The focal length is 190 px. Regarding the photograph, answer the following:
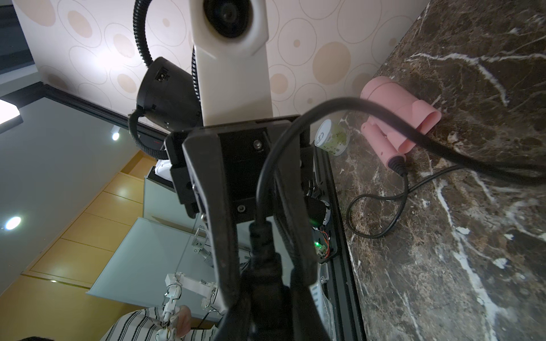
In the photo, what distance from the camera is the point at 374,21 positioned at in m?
0.469

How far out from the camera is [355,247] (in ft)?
1.171

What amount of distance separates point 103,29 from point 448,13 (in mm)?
812

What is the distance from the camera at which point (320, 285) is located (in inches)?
15.86

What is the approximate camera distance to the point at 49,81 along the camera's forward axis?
64.2cm

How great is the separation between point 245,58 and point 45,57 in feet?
2.860

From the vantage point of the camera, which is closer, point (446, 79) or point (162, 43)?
point (446, 79)

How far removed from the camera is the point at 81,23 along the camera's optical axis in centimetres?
52.0

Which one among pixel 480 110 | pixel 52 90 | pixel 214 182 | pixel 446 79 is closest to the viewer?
pixel 214 182

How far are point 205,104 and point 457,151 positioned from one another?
1.029 ft

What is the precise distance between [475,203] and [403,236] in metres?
0.092

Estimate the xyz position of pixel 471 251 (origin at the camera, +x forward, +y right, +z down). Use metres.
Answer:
(0.205, 0.215, 0.082)

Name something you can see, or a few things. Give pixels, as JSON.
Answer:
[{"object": "black plug", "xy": [261, 236]}]

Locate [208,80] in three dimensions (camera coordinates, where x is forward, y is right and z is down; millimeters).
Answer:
(117, -39, -51)

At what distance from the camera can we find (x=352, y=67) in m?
0.536

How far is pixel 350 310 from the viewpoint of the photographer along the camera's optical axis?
32.2 cm

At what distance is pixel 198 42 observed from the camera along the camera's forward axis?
0.323 ft

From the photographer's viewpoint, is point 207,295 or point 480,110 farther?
point 207,295
